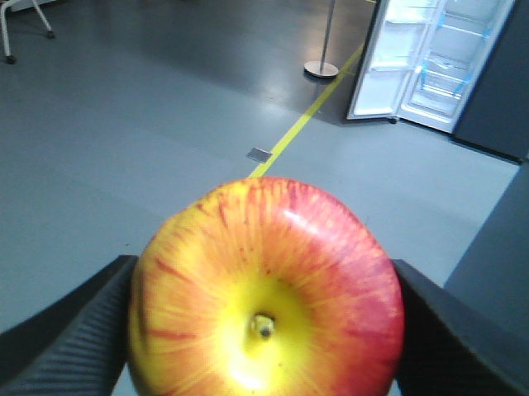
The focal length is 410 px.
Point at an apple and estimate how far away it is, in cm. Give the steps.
Location: (267, 292)
Edges: (131, 286), (399, 286)
Size in the image = 399 - 131 = 268 px
Physical size ≈ 6.6 cm
Depth = focal length * physical size / size in the image = 410 * 6.6 / 268 = 10.1 cm
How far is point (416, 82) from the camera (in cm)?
256.0
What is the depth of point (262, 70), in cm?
308.8
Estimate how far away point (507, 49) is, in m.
2.19
